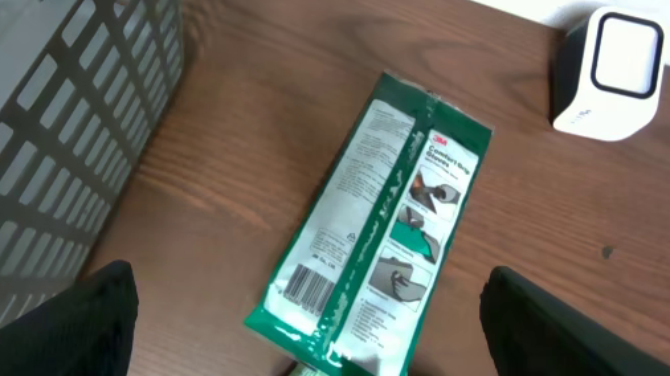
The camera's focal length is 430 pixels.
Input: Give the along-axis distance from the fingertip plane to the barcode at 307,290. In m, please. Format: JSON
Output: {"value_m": 0.201}
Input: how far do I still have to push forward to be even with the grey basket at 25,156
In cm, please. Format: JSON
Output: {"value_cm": 11.3}
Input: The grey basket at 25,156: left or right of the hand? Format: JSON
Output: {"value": "left"}
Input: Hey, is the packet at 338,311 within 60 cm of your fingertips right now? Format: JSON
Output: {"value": true}
